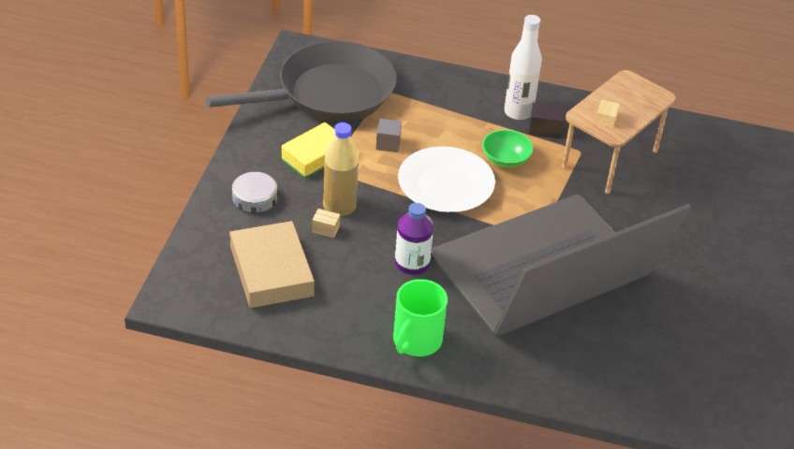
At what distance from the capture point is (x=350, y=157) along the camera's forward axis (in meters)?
2.593

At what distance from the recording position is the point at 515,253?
103.14 inches

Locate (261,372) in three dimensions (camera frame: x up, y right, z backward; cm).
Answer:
(-36.8, -33.6, -351.8)

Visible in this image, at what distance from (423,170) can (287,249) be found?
36.8cm

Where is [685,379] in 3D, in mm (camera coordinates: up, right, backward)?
(-267, 497, -2440)

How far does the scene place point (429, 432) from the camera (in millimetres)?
3413

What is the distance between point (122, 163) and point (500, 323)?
74.70 inches

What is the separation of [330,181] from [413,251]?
0.218 metres

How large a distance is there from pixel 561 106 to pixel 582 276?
54.5cm

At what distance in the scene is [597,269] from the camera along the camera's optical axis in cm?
246.2

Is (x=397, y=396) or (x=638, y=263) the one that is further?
(x=397, y=396)

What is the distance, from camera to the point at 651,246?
8.200 feet

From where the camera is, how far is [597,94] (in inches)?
109.17

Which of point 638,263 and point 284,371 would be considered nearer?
point 638,263

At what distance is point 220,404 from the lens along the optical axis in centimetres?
343.8

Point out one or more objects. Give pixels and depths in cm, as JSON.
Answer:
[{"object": "cube", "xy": [389, 136], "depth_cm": 279.7}, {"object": "plate", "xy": [446, 179], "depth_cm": 276.9}]

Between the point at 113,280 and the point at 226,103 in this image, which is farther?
the point at 113,280

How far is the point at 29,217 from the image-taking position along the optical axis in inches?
152.16
